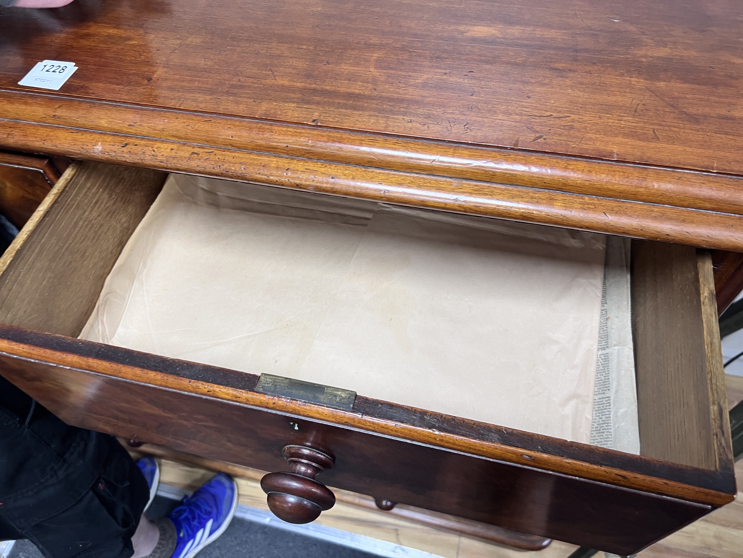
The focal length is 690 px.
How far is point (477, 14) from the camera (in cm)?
62.3
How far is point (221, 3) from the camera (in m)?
0.66
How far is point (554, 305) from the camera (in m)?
0.70
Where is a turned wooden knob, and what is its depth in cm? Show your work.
Pixel: (299, 486)
Endpoints: (288, 522), (311, 448)
Size in the image = sqrt((311 - 288)^2 + (522 - 448)^2) = 77 px
Actual size ≈ 6.0 cm
Distance = focal length * actual size / size in the image = 690 * 6.0 / 77 = 53.8 cm
